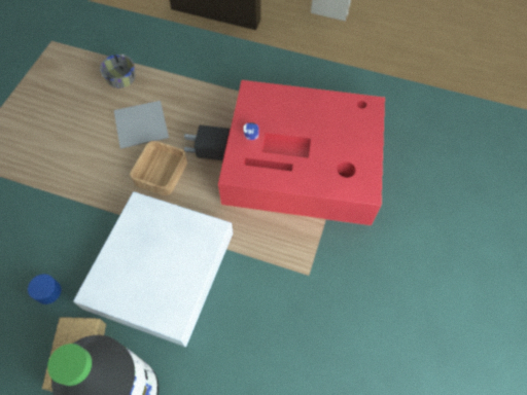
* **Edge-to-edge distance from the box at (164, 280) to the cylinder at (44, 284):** 3.6 centimeters
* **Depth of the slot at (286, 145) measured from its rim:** 1.2 centimeters
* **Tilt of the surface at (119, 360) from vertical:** 29 deg
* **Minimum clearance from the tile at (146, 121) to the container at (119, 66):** 4.4 centimeters
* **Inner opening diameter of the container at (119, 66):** 4.8 centimeters
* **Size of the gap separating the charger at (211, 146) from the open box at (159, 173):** 0.5 centimeters
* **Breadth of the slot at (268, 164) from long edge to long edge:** 1.2 centimeters
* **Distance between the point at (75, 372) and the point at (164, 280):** 20.9 centimeters
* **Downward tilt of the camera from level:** 62 deg
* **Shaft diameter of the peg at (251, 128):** 2.0 centimeters
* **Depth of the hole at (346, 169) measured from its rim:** 2.7 centimeters
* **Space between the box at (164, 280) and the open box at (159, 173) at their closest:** 2.3 centimeters
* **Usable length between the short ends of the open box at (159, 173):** 6.3 centimeters
